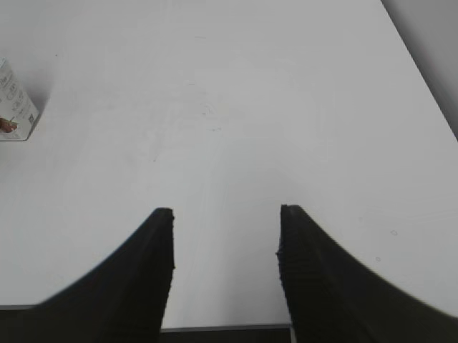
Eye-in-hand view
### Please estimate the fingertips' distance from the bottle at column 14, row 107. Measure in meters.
0.404 meters.

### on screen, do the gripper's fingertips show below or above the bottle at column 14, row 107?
Below.

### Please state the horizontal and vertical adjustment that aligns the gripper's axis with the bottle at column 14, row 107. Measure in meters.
0.247 meters left / 0.046 meters down.

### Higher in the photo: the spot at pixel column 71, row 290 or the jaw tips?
The jaw tips.

